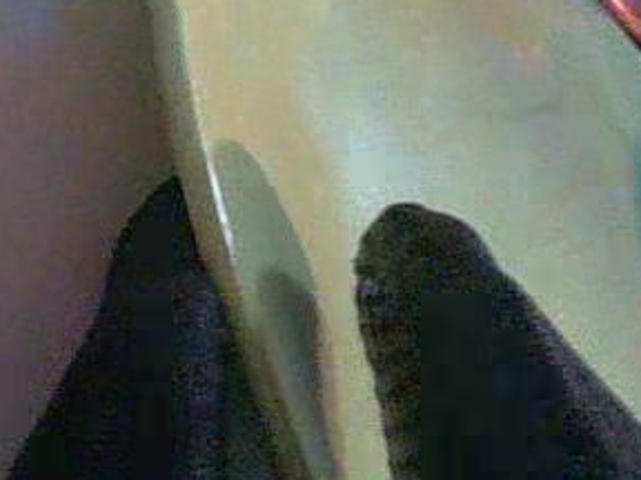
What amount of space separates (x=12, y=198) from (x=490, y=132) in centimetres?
11.8

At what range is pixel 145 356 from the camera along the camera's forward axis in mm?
70

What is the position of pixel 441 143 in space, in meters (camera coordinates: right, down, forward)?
(0.022, -0.018, 0.169)

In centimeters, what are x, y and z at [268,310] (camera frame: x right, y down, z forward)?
(-0.5, 0.7, 8.6)

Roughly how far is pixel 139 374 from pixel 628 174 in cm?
18.9

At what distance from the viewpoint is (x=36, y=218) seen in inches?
3.67

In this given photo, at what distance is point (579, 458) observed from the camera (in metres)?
0.067

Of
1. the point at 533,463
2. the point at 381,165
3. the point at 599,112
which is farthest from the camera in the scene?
the point at 599,112

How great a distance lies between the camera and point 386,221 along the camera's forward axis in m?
0.093

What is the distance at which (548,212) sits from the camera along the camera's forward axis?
19.7cm

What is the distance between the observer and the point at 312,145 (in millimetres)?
128

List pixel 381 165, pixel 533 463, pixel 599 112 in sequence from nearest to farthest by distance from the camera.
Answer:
pixel 533 463 < pixel 381 165 < pixel 599 112

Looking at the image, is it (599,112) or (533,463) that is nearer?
(533,463)

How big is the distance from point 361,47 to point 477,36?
0.047m

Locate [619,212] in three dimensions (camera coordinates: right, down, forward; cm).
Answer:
(7.0, -0.7, 22.5)

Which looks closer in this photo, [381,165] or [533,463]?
[533,463]

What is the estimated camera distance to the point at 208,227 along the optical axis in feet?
0.275

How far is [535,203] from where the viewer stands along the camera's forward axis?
19.4cm

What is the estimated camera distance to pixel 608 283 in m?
0.210

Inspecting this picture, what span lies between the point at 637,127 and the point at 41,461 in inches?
8.22
